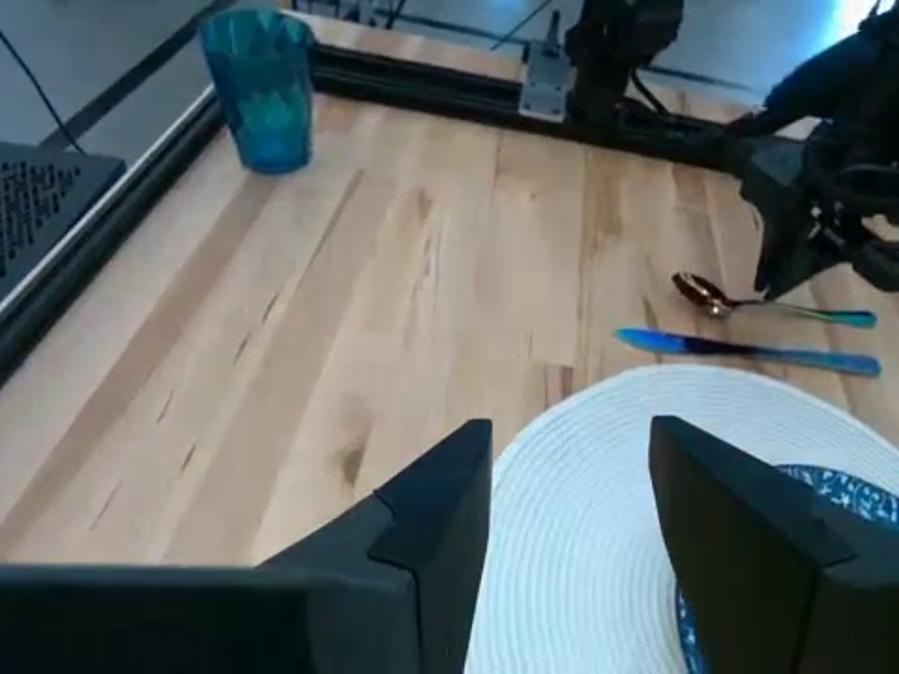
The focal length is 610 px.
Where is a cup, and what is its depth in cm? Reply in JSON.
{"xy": [257, 40], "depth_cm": 50.9}
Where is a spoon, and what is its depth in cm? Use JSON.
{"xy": [697, 289], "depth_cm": 53.0}
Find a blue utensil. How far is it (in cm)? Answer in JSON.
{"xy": [660, 343], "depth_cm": 48.7}
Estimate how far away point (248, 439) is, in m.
0.377
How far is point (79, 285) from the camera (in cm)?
42.8
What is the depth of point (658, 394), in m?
0.452
